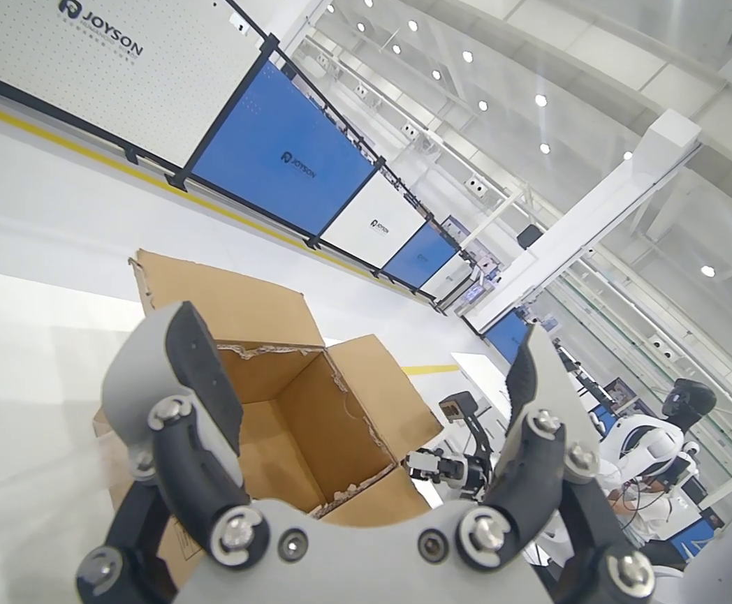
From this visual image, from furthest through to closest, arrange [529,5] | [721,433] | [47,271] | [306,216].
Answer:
[721,433] → [529,5] → [306,216] → [47,271]

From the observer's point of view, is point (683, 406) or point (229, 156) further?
point (229, 156)

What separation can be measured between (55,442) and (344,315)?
2588 millimetres

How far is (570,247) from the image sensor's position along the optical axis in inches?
181.63

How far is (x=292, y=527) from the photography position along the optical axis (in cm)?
6.1

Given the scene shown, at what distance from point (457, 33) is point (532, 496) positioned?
705.9cm

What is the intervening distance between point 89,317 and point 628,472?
6.726 feet

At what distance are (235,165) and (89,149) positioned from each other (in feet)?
2.921

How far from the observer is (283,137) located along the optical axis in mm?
2512

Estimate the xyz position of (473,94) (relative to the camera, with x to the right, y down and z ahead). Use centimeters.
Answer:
(195.8, -378.0, 605.7)

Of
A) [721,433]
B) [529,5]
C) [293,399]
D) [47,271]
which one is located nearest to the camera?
[293,399]

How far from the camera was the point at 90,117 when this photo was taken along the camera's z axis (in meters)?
1.775

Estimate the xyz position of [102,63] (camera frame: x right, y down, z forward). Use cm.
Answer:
(-137.8, -124.9, 164.2)

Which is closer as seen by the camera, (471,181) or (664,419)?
(664,419)

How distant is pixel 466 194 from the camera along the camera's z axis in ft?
21.164

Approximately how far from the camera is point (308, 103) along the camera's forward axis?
2434 millimetres

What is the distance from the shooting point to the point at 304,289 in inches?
106.26

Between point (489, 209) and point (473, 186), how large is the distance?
21.16 inches

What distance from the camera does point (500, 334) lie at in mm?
6338

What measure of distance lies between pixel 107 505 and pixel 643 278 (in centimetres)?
767.4

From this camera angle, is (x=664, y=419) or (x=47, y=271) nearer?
(x=47, y=271)

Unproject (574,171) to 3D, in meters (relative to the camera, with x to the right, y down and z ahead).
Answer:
(3.601, -2.264, 5.726)

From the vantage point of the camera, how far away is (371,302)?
375.1 centimetres
